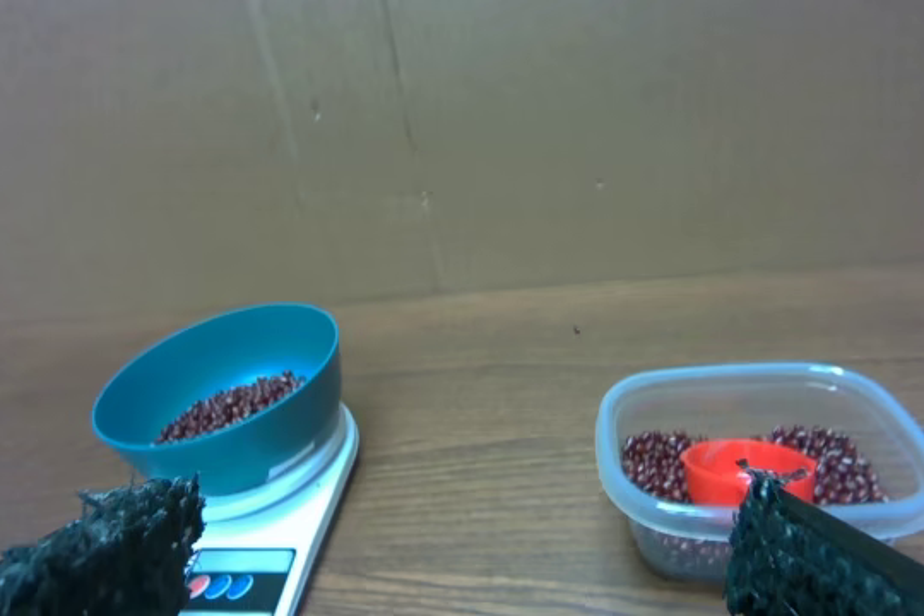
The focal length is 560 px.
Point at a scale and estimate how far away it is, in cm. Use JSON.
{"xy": [257, 548], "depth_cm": 34.1}
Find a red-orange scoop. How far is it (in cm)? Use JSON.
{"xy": [717, 478], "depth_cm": 28.3}
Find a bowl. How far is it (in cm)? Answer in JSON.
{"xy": [267, 339], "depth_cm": 46.3}
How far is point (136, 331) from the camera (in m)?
0.71
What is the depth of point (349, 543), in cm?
36.1
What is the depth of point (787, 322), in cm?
50.2
